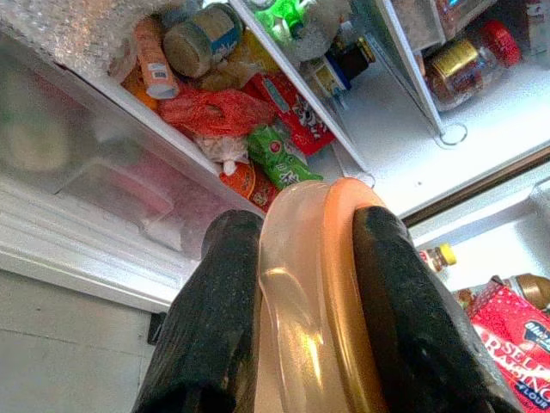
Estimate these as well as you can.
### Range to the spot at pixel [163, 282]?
Roughly 71.0 centimetres.

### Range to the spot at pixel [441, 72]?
Roughly 56.4 centimetres.

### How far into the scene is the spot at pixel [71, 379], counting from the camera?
Roughly 56.5 centimetres.

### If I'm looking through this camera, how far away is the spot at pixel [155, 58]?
Roughly 46.9 centimetres.

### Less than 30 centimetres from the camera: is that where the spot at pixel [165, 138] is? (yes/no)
No.

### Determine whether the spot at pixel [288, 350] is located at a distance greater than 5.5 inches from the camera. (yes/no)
No.

